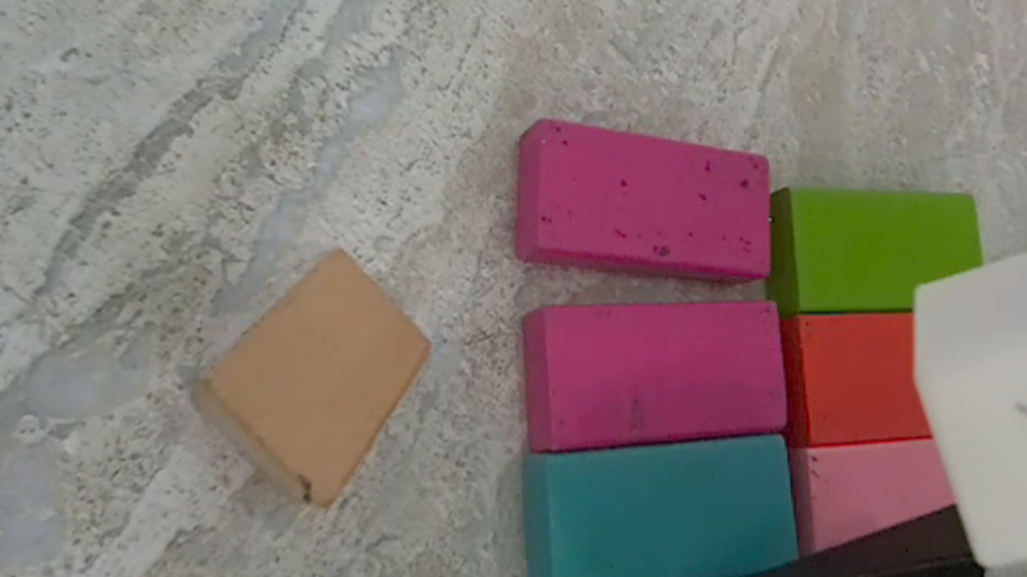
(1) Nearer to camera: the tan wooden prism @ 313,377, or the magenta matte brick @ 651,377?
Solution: The tan wooden prism
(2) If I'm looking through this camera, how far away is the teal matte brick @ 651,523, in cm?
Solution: Approx. 22.6 cm
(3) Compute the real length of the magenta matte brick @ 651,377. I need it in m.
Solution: Approx. 0.062 m
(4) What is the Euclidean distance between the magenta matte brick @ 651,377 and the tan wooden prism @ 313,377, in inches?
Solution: Approx. 3.0 in
